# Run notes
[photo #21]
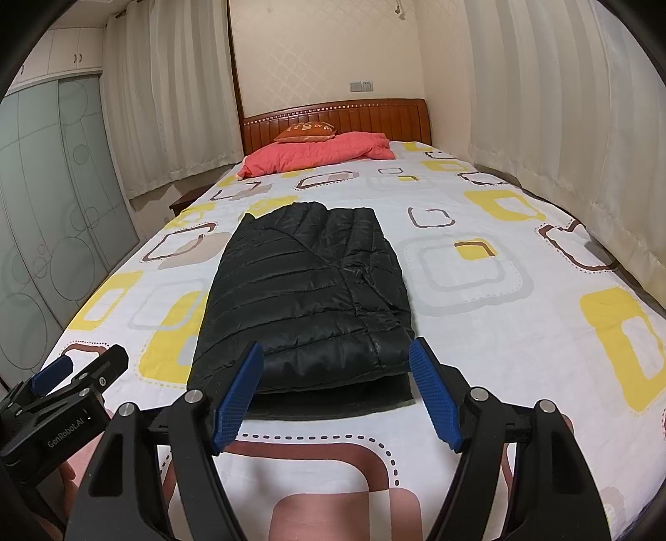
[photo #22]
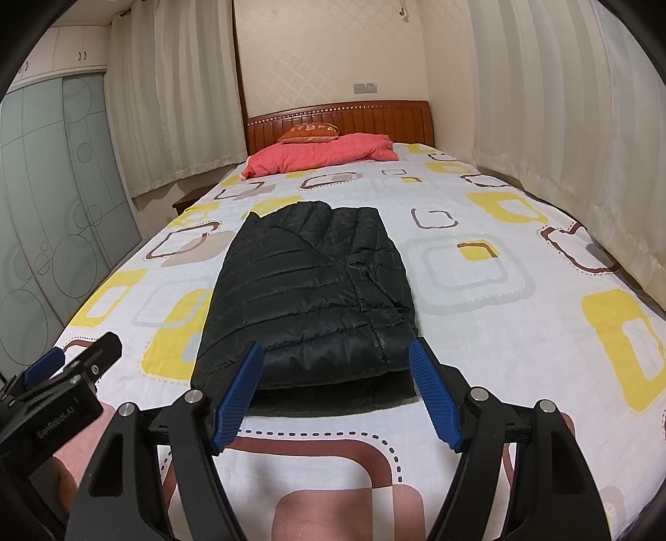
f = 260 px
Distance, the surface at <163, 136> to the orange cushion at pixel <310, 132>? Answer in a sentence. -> The direct distance between the surface at <163, 136> and the orange cushion at pixel <310, 132> works out to 1.28 m.
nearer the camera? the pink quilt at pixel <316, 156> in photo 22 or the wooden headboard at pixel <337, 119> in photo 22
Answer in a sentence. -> From the camera's viewpoint, the closer of the pink quilt at pixel <316, 156> in photo 22 and the wooden headboard at pixel <337, 119> in photo 22 is the pink quilt.
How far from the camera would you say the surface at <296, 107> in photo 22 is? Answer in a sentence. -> The z-distance from the camera to the surface at <296, 107> in photo 22 is 1.54 m.
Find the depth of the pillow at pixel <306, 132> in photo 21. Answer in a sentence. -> The distance between the lens and the pillow at pixel <306, 132> in photo 21 is 1.31 m.
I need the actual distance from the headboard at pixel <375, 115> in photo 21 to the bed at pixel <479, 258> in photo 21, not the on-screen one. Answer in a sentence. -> The vector from the headboard at pixel <375, 115> in photo 21 to the bed at pixel <479, 258> in photo 21 has a length of 1.57 m.
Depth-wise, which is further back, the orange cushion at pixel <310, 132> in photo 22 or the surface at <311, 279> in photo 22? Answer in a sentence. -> Between the orange cushion at pixel <310, 132> in photo 22 and the surface at <311, 279> in photo 22, the more distant from the lens is the orange cushion at pixel <310, 132> in photo 22.
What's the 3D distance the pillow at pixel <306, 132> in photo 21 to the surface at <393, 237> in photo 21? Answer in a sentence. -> The distance from the pillow at pixel <306, 132> in photo 21 to the surface at <393, 237> in photo 21 is 1.14 m.
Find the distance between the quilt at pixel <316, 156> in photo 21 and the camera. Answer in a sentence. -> The camera sees the quilt at pixel <316, 156> in photo 21 at a depth of 1.26 m.
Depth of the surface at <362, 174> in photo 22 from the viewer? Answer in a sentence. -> The surface at <362, 174> in photo 22 lies at roughly 1.02 m from the camera.
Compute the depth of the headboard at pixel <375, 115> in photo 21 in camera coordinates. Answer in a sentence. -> The headboard at pixel <375, 115> in photo 21 lies at roughly 1.52 m from the camera.
